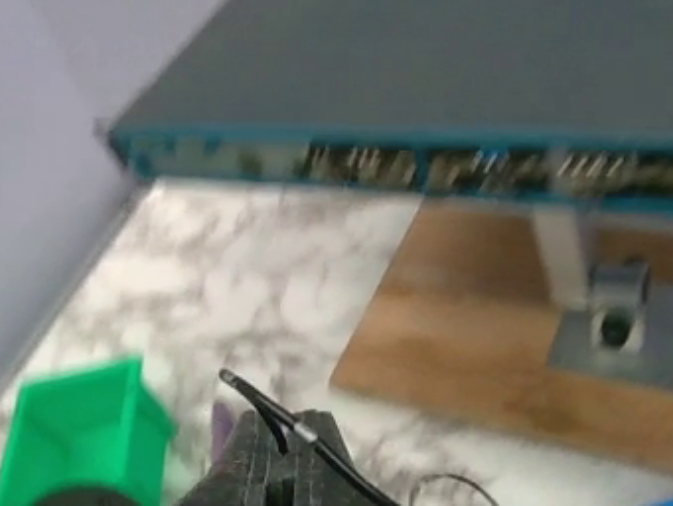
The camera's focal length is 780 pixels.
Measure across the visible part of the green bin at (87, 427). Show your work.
Physical size ≈ 13.5 cm
Edge pixels: (6, 445), (170, 437)
Size in pixels = √((170 − 6)² + (445 − 437)²) = 164 px
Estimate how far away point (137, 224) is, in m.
0.913
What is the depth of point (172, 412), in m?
0.719
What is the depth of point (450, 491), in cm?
58.7
